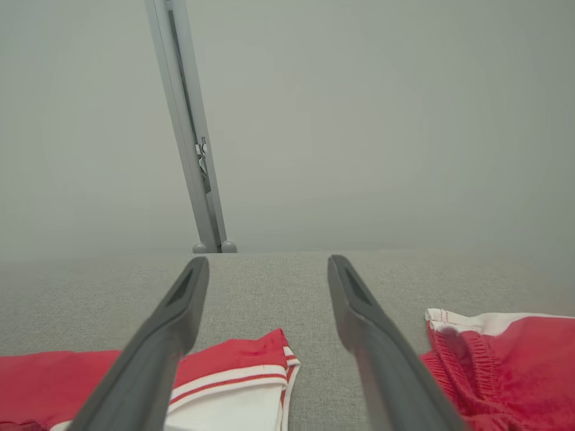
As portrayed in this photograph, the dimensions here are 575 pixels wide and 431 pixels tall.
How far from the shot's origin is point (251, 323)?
29.6 cm

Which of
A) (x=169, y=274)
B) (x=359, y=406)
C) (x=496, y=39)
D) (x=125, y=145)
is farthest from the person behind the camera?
(x=125, y=145)

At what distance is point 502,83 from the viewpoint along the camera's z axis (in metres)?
0.550

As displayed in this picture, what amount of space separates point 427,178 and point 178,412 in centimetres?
60.9

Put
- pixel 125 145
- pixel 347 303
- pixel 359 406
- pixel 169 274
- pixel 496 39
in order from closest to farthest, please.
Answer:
1. pixel 347 303
2. pixel 359 406
3. pixel 169 274
4. pixel 496 39
5. pixel 125 145

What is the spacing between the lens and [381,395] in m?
0.063

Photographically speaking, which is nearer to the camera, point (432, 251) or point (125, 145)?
point (432, 251)

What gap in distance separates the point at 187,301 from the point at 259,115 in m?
0.588

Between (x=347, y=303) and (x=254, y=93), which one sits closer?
(x=347, y=303)

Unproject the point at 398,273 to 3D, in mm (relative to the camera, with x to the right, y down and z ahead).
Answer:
(138, 73, 382)

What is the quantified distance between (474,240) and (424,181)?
0.182 m

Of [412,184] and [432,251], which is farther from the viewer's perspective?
[412,184]

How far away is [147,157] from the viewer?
2.182 ft

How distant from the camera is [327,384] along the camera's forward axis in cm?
23.2

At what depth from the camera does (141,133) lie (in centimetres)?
64.3

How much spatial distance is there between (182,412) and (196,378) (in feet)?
0.088

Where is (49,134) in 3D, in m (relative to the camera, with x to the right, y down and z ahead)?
(-0.574, -0.196, 0.659)

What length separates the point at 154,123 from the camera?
63.2cm

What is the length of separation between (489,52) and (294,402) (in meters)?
0.634

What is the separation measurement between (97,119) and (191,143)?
0.225m

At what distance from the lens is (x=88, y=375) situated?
0.230 m

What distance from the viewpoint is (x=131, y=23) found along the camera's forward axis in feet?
1.817

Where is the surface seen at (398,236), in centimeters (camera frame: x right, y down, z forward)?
(25.1, 4.9, 69.8)
